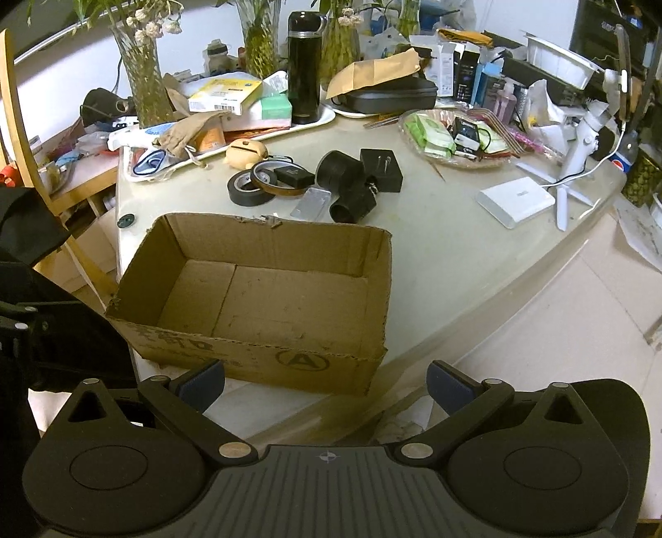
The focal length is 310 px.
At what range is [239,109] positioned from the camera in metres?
0.455

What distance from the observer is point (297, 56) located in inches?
17.76

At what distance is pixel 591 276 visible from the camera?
94.2cm

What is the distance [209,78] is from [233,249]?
1.670 feet

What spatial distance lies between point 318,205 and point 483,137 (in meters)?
0.391

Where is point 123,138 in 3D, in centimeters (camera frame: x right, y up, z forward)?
(-43.2, 31.4, 49.5)

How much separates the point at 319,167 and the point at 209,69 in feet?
2.505

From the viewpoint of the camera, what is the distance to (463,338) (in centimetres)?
35.1

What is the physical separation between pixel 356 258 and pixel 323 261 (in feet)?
0.115

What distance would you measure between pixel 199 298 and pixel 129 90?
40.74 inches

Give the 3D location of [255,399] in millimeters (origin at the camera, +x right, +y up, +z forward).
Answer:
(-64, -99, 256)

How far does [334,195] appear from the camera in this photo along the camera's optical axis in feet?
1.374

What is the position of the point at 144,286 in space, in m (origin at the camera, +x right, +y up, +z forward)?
(-0.181, 0.001, 0.267)

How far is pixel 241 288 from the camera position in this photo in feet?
1.047

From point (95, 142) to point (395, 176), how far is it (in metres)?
0.762

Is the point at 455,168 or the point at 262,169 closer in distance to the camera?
the point at 262,169

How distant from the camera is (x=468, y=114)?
0.583 metres

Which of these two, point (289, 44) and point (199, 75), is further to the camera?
point (199, 75)

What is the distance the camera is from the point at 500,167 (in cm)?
50.7

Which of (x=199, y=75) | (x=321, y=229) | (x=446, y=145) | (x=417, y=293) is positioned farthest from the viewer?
(x=199, y=75)

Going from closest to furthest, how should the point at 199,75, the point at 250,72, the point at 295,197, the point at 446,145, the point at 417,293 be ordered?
the point at 417,293, the point at 295,197, the point at 446,145, the point at 250,72, the point at 199,75

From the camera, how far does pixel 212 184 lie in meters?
0.445

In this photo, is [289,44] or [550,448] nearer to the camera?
[550,448]
